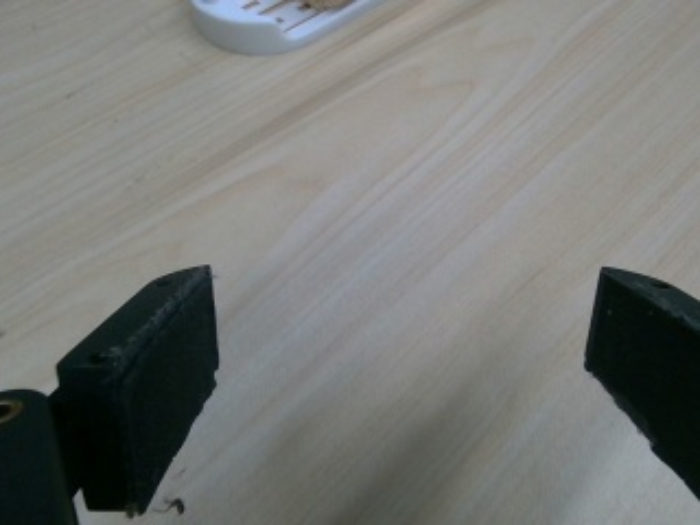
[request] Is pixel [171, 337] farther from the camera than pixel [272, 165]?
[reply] nope
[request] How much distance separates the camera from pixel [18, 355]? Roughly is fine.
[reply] 142 mm
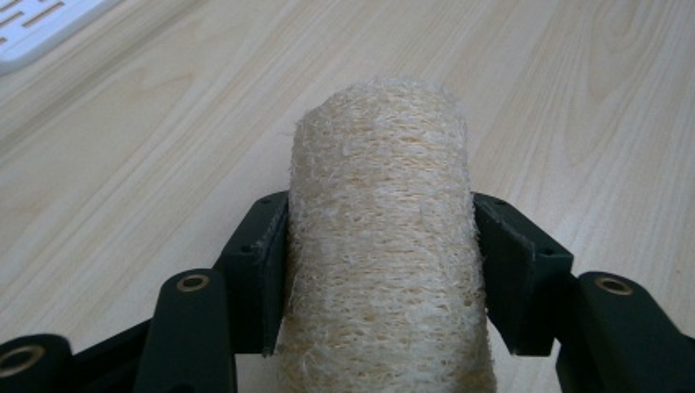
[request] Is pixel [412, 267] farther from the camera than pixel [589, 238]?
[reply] nope
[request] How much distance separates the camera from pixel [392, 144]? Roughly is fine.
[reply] 71 mm
